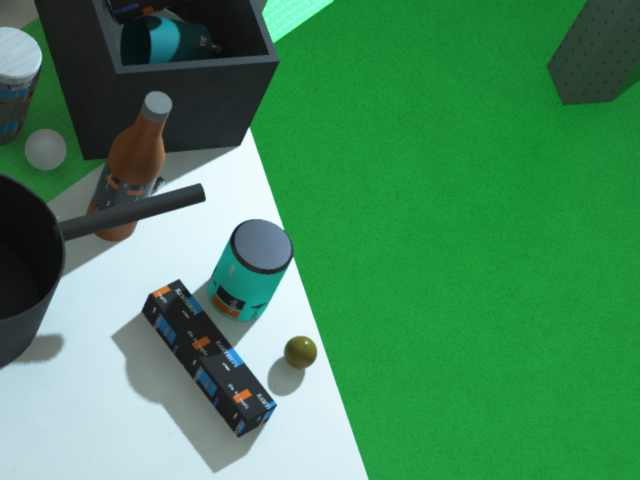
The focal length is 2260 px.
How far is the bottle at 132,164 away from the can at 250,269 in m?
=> 0.17
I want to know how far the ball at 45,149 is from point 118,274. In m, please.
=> 0.17
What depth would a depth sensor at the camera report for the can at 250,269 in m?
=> 2.51
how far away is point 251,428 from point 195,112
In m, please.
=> 0.39
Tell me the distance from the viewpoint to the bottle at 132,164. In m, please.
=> 2.49
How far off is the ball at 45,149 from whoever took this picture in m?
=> 2.59
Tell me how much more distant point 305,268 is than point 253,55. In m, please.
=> 1.07
